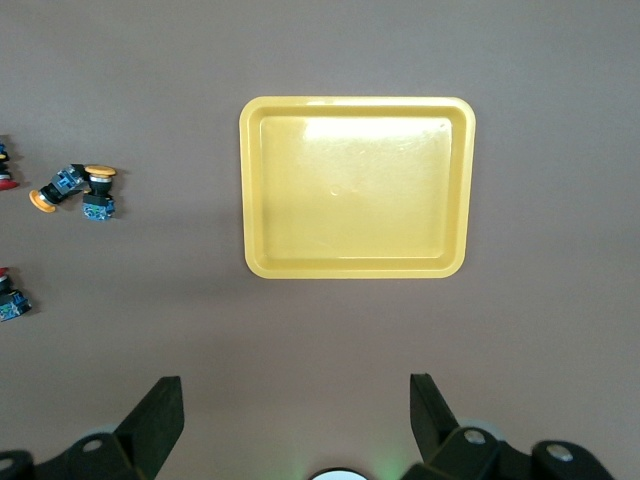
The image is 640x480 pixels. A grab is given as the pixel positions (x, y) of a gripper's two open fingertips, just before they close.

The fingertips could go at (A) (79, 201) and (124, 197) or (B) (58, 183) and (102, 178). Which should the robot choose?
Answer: A

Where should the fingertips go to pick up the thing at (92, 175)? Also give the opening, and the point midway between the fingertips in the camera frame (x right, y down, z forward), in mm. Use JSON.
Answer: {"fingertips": [[80, 157], [80, 203]], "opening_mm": 68, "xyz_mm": [-363, -91, 576]}

